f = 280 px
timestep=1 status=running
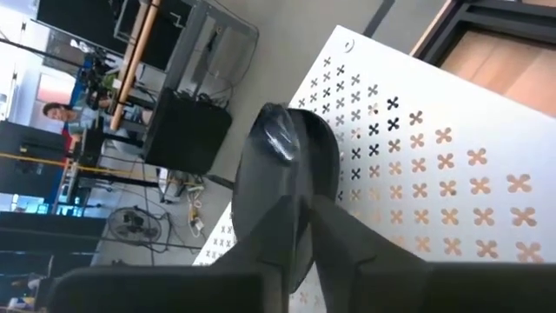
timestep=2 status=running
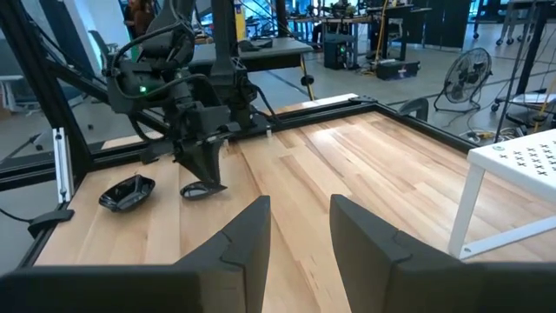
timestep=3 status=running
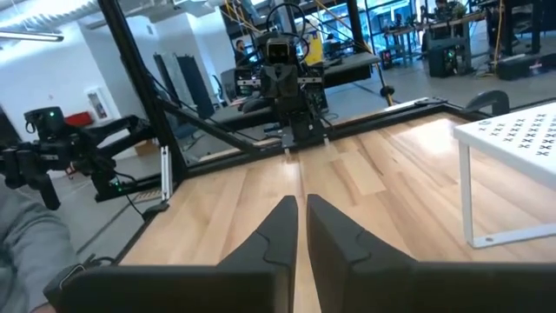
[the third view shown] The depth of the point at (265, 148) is 0.78 m.
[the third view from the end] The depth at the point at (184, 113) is 2.31 m.
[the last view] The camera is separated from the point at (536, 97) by 2.87 m.
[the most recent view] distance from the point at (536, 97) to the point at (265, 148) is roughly 3.47 m
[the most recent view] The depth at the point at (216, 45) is 5.02 m.
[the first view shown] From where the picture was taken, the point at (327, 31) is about 1.70 m away.
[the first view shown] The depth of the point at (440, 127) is 0.13 m.
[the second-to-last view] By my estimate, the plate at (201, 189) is 0.49 m from the camera.
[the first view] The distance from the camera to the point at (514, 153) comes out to 0.11 m.
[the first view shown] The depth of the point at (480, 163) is 0.11 m.
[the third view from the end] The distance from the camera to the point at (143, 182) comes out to 3.26 m.
